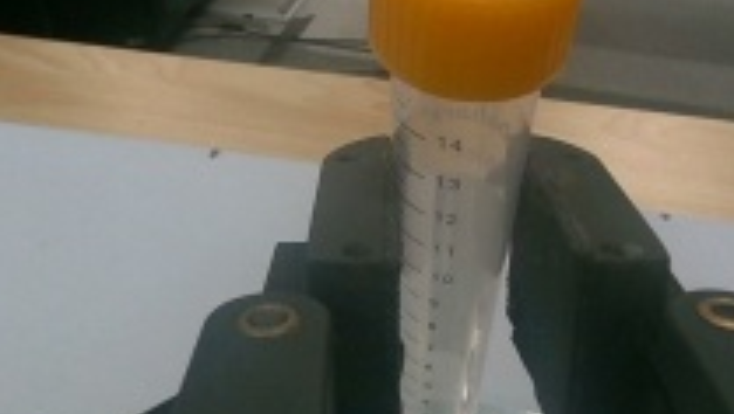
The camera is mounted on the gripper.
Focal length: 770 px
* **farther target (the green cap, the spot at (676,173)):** not found
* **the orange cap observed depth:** 5.9 cm
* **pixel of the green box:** not found
